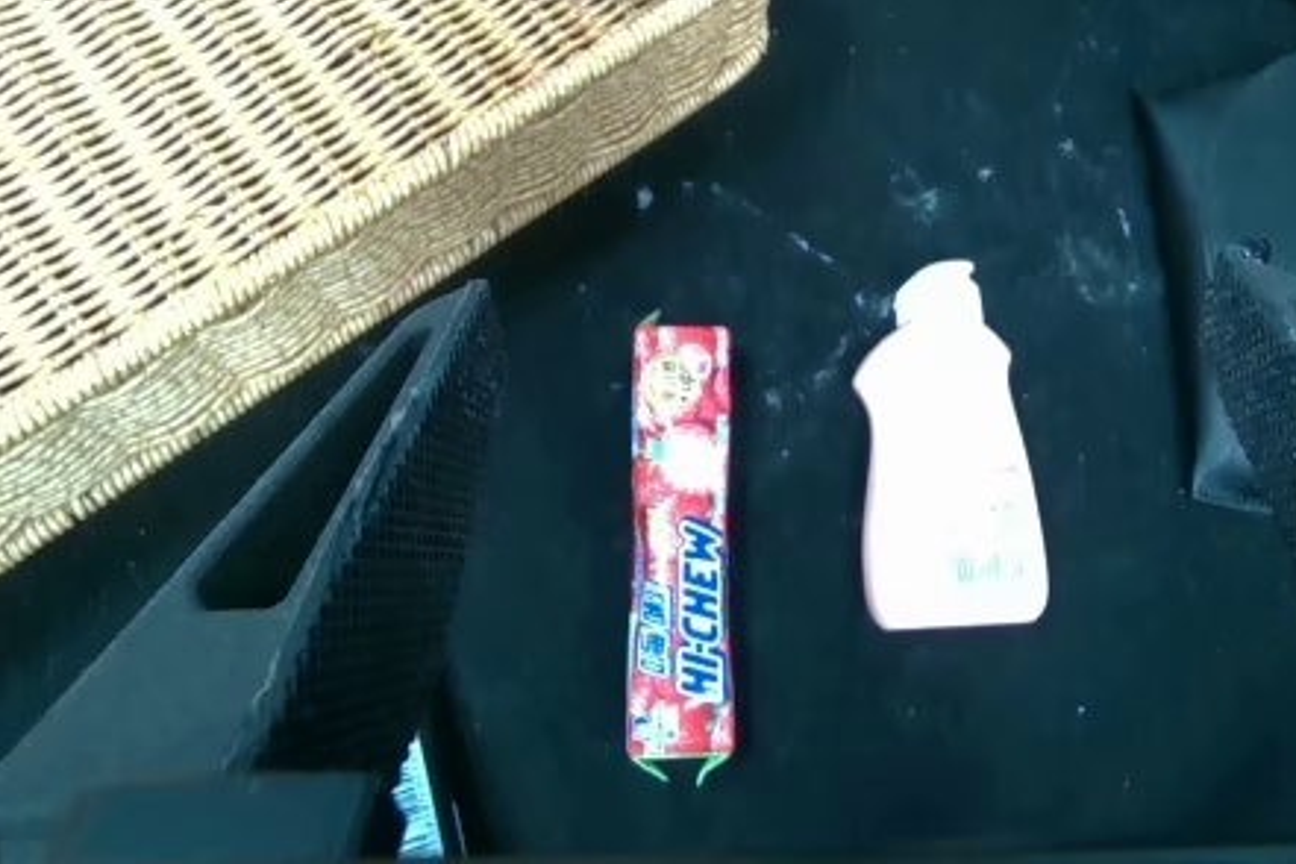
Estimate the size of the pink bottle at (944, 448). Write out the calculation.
True size ≈ 11.2 cm
Endpoints: (928, 269), (960, 623)
Size in the image = √((960 − 928)² + (623 − 269)²) = 355 px
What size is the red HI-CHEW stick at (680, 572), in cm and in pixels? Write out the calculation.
True size ≈ 12.4 cm
Endpoints: (680, 327), (680, 756)
Size in the image = 756 − 327 = 429 px
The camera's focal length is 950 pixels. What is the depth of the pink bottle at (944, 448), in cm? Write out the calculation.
Depth = focal length × true size ÷ size in the image = 950 × 11.2 ÷ 355 = 30.0 cm
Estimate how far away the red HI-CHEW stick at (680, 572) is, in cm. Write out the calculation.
Depth = focal length × true size ÷ size in the image = 950 × 12.4 ÷ 429 = 27.5 cm
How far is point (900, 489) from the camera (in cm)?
28.4
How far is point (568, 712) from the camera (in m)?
0.274
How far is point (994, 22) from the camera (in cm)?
37.5
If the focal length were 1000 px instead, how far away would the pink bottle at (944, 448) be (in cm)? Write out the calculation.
Depth = focal length × true size ÷ size in the image = 1000 × 11.2 ÷ 355 = 31.5 cm
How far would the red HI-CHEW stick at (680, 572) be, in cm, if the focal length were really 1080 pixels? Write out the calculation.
Depth = focal length × true size ÷ size in the image = 1080 × 12.4 ÷ 429 = 31.2 cm
